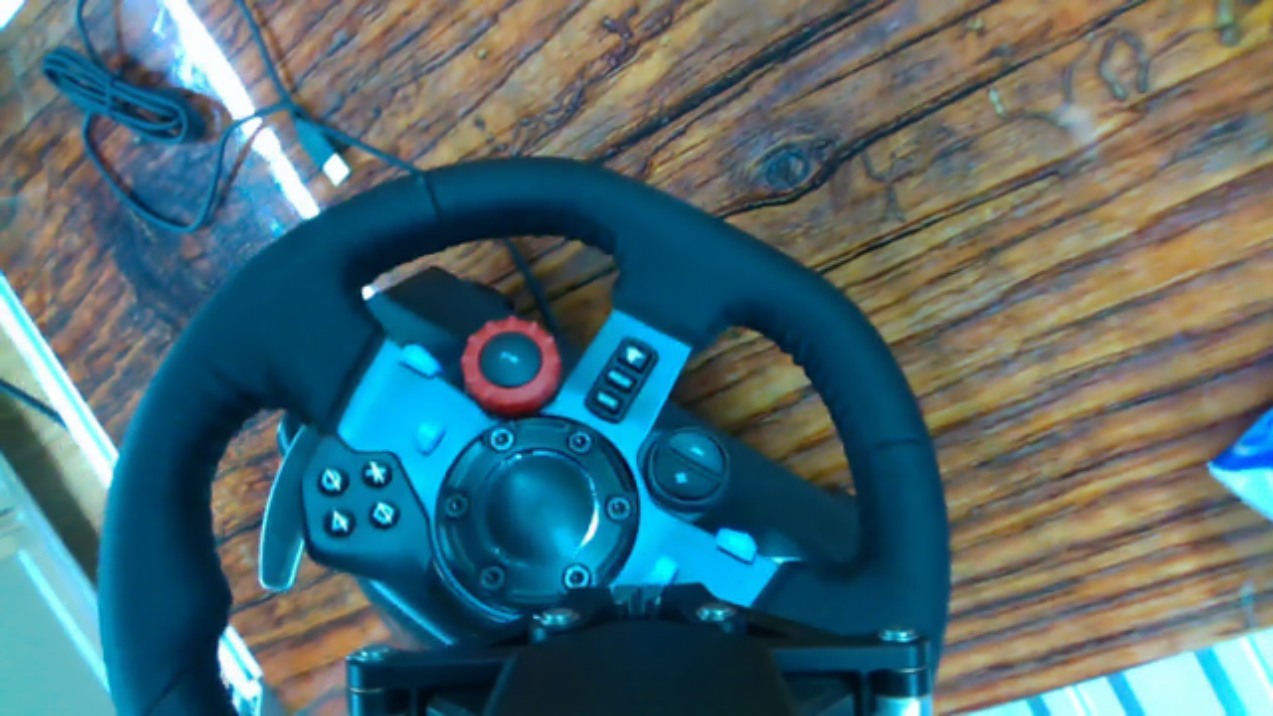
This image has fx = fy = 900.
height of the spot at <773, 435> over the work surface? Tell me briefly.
Measured up from the work surface, the spot at <773, 435> is at 0 inches.
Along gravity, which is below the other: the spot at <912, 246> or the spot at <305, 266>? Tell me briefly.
The one that's lower is the spot at <912, 246>.
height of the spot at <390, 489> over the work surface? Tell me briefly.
Relative to the work surface, the height of the spot at <390, 489> is 7 inches.
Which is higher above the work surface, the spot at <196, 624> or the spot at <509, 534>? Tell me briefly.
Of the spot at <196, 624> and the spot at <509, 534>, the spot at <196, 624> is higher.
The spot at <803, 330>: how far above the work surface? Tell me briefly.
The spot at <803, 330> is 4 inches above the work surface.
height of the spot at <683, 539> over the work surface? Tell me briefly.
The spot at <683, 539> is 6 inches above the work surface.
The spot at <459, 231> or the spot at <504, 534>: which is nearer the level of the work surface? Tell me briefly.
Of the spot at <459, 231> and the spot at <504, 534>, the spot at <459, 231> is lower.
